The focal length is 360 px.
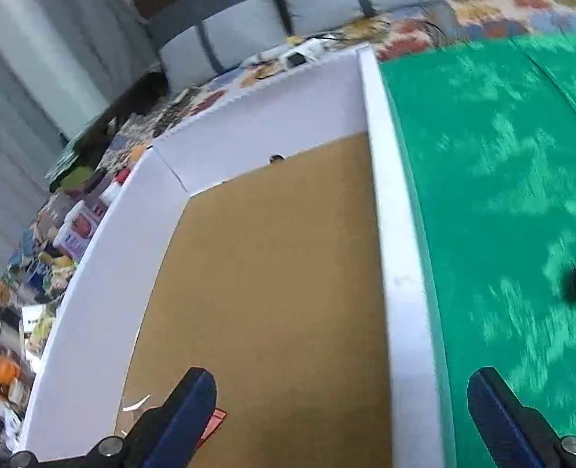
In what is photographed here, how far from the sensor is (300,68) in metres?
0.384

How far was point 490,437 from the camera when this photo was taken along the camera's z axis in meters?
0.077

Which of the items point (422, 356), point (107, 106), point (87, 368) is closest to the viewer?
point (422, 356)

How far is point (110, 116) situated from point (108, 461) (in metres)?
1.657

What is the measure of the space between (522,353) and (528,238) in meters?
0.095

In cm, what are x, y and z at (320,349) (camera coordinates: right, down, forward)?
(2.4, 8.5, 25.4)

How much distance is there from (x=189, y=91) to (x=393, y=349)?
4.607ft

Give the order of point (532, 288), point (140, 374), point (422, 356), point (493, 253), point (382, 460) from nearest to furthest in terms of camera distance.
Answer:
point (422, 356)
point (382, 460)
point (532, 288)
point (493, 253)
point (140, 374)

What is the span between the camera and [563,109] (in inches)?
11.58

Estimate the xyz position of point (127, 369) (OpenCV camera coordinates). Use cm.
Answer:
(-18.0, 14.0, 34.2)

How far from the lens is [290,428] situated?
22.3cm

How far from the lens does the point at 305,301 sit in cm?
29.2

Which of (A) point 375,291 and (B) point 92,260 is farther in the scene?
(B) point 92,260

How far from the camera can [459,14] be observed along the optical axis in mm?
794

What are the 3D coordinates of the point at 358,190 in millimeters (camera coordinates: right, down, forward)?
(70, -45, 350)

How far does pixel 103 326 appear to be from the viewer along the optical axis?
1.092ft

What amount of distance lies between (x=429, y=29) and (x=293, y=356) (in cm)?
89.9

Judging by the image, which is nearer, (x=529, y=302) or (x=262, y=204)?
(x=529, y=302)

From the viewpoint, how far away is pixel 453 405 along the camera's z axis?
0.183 meters

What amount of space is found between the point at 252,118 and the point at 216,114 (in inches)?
1.84

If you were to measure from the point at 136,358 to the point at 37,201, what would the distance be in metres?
2.890

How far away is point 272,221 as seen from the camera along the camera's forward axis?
1.252ft
